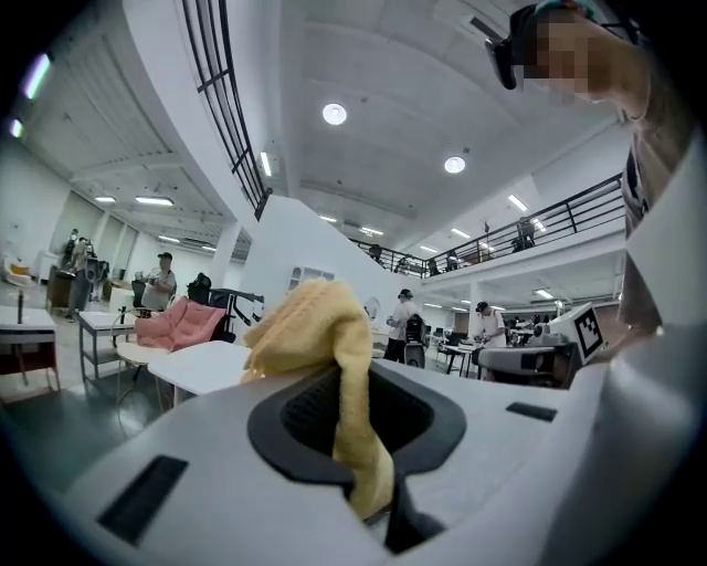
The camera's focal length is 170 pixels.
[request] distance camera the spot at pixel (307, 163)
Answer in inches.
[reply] about 210.1 inches
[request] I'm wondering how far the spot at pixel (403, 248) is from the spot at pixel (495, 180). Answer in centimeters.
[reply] about 581.0 centimeters
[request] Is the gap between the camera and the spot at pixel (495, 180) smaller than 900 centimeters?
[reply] yep
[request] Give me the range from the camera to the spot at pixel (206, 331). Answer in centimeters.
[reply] about 125.0 centimeters
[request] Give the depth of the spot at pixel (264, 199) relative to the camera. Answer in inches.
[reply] about 152.7 inches
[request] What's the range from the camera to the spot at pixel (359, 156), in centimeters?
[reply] about 478.1 centimeters
